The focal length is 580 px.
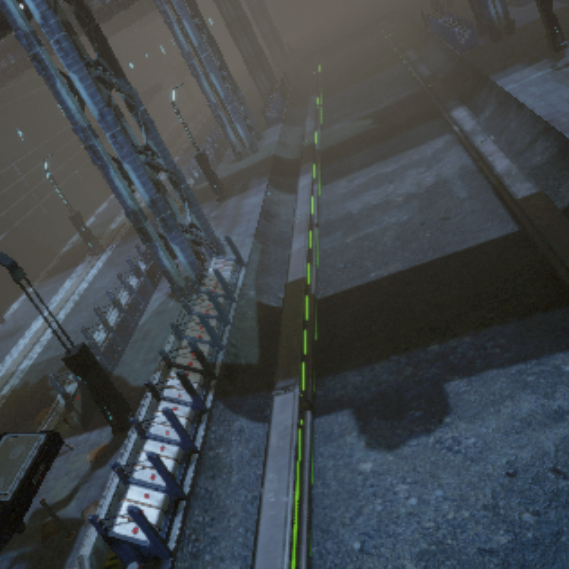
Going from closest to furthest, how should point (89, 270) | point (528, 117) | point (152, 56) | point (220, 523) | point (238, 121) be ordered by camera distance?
1. point (220, 523)
2. point (528, 117)
3. point (89, 270)
4. point (238, 121)
5. point (152, 56)

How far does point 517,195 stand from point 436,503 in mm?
9252

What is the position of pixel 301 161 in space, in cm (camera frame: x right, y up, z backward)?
(69, 609, -2814)

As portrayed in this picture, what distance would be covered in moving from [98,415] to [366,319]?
7.68 metres

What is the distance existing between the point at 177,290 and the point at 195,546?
962 cm

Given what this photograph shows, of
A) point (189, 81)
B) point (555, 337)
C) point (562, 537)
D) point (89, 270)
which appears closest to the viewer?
point (562, 537)

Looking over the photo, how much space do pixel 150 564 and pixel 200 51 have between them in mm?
25625

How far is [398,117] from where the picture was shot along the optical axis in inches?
1160

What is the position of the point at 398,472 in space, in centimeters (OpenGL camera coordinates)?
(201, -341, -1127)

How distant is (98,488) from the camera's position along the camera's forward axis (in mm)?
12683

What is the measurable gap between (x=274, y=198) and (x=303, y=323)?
433 inches

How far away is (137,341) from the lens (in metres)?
18.2

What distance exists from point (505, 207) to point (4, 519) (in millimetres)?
15063

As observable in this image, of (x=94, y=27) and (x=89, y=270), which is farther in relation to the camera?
(x=89, y=270)

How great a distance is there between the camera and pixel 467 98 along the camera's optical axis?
26648mm

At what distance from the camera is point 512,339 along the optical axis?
12987mm

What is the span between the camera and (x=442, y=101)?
26.1 metres

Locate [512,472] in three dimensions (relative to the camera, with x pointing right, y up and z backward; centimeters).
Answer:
(365, -305, -1037)

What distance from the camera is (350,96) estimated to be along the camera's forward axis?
3820 cm

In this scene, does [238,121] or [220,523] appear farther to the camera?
[238,121]

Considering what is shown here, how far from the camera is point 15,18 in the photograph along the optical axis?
1479 centimetres

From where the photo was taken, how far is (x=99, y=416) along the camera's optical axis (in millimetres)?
15264

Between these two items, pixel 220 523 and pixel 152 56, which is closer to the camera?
pixel 220 523
